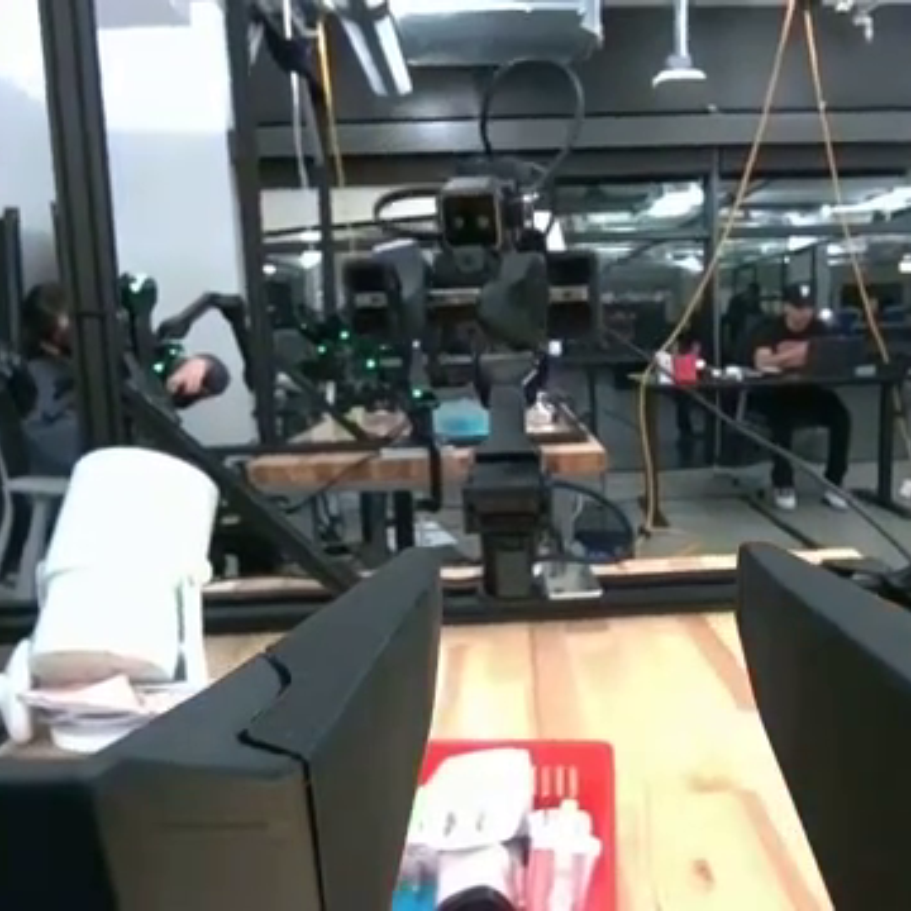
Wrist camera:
Measure how far the red tray @ (570, 760) is from the gripper's fingertips. Tell me briefly.
=> 32.3 centimeters, roughly.
